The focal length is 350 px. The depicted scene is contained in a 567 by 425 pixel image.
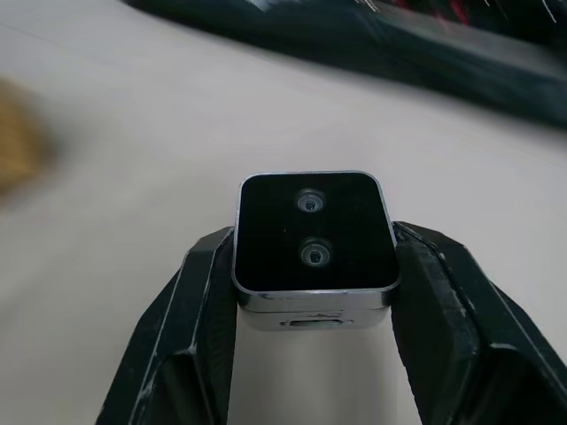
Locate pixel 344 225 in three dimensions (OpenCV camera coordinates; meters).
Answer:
(0.017, 0.004, 0.091)

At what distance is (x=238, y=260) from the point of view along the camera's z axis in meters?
0.08

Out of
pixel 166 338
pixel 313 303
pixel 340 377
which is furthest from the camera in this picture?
pixel 340 377

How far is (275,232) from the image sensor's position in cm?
9.0

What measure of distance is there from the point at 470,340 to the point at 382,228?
3.7 cm

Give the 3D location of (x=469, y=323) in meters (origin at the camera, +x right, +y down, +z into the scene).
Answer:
(0.033, 0.020, 0.059)

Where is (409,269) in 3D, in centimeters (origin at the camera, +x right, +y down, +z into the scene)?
(2.9, 1.3, 7.6)

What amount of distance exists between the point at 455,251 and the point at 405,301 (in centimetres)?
1.5

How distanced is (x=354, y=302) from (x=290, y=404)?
40 millimetres

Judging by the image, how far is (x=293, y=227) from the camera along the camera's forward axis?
3.57 inches

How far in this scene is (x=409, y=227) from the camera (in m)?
0.09

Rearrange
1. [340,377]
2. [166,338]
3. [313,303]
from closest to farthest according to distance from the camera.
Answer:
[166,338], [313,303], [340,377]

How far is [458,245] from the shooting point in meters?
0.08

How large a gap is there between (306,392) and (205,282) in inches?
2.23

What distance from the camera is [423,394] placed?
67 millimetres

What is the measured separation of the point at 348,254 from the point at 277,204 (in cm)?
2.4

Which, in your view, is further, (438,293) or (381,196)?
(381,196)

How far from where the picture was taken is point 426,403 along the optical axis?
6.6cm

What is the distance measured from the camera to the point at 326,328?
9.5 cm

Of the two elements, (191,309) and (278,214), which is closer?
(191,309)

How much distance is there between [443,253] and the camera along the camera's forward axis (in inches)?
2.85

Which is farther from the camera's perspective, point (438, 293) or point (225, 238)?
point (225, 238)

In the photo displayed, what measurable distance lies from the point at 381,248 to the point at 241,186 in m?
0.04
